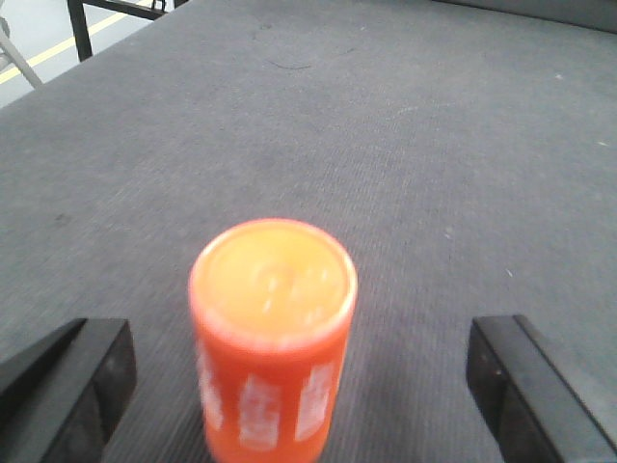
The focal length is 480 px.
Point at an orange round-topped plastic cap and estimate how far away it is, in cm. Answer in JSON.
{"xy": [273, 285], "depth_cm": 12.8}
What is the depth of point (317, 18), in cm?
47.2
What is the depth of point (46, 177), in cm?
25.9
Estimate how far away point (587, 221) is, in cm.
27.7
